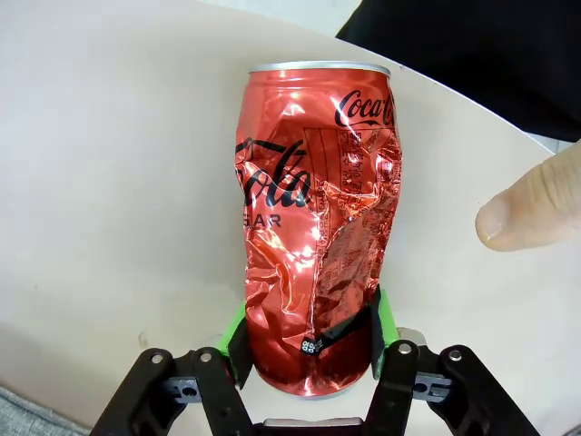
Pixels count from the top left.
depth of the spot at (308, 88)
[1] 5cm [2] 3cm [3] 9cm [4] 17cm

[3] 9cm

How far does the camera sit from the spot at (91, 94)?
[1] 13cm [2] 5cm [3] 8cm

[1] 13cm

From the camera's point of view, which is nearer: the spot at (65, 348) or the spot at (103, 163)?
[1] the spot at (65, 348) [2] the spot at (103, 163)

[2] the spot at (103, 163)

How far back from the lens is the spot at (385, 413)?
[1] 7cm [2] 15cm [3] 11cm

[1] 7cm

